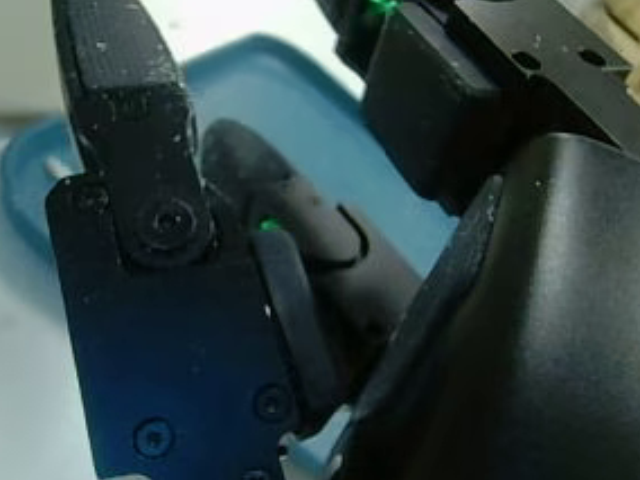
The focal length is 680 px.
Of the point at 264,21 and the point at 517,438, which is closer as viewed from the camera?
the point at 517,438

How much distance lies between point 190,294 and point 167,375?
10 mm

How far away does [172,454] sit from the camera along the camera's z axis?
0.261 feet

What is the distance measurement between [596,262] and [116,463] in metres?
0.059

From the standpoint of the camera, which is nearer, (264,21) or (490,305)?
(490,305)

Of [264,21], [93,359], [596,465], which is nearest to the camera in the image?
[596,465]

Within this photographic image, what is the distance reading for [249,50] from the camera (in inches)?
14.65

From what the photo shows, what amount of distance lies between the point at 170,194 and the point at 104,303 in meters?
0.016

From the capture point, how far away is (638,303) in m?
0.067

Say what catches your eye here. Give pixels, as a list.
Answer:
- blue tray (59, 136)

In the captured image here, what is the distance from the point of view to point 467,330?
0.065m

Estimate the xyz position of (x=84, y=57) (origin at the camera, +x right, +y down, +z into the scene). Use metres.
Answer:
(-0.032, -0.024, 0.094)

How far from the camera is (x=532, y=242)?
7.0cm

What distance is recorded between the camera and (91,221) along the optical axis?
8.7cm

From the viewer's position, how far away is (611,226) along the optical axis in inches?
2.88

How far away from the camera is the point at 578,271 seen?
68 mm

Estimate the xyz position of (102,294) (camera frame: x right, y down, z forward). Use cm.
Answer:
(-2.7, 0.7, 8.5)
